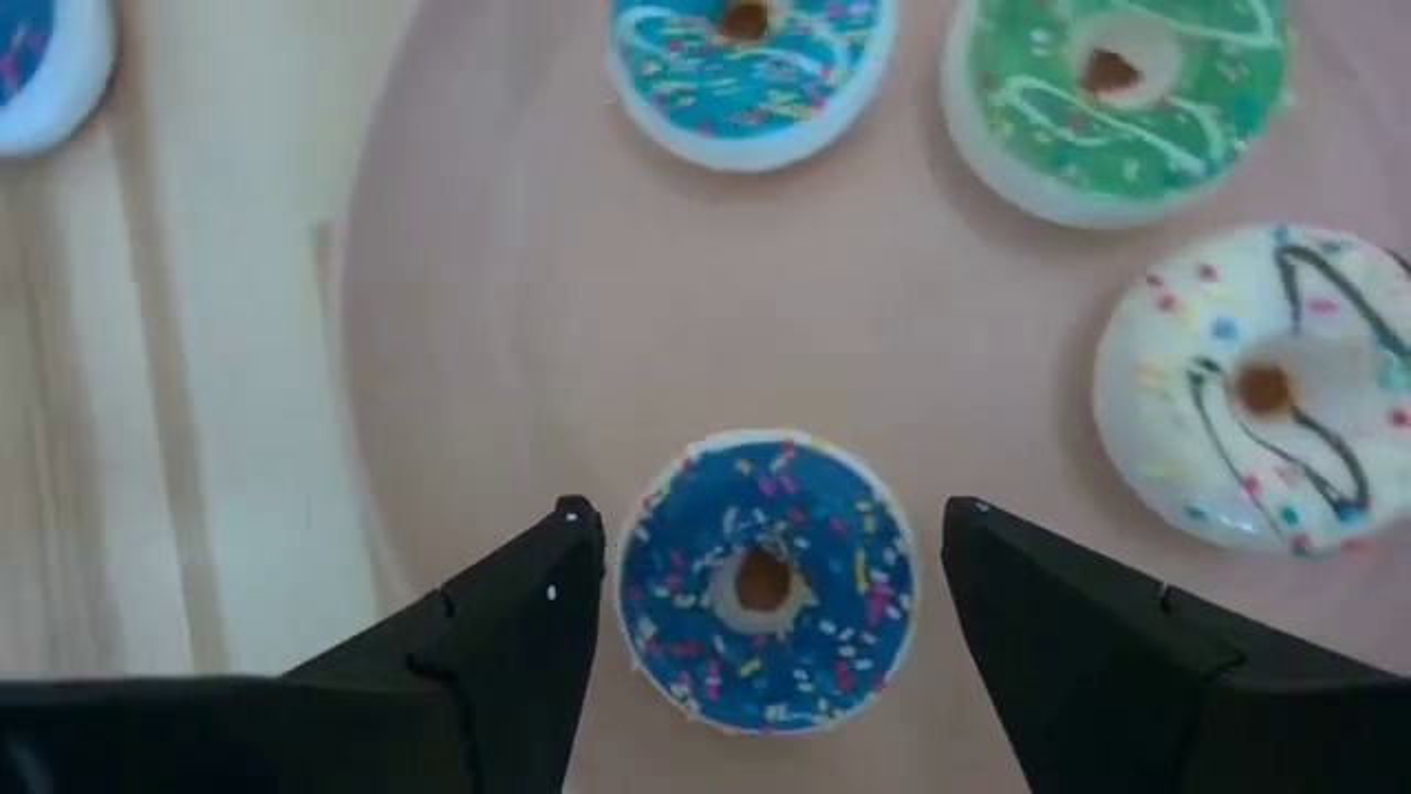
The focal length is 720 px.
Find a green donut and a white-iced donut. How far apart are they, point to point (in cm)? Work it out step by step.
Green donut: at (1143, 151), depth ≈ 10.6 cm
White-iced donut: at (1251, 389), depth ≈ 10.1 cm
Difference across the image ≈ 3.8 cm
Depth difference = 10.6 - 10.1 = 0.5 cm
Total distance = √(difference across the image² + depth difference²) = √(3.8² + 0.5²) = 3.8 cm
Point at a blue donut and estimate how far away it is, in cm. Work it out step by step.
Position in the image: (766, 488)
Edge pixels: (616, 582), (918, 582)
Apparent size = 918 - 616 = 302 px
Real size ≈ 4.6 cm
Depth = focal length × real size / apparent size = 720 × 4.6 / 302 = 11.0 cm
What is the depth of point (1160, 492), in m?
0.10
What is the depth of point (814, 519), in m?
0.11
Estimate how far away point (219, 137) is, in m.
0.15
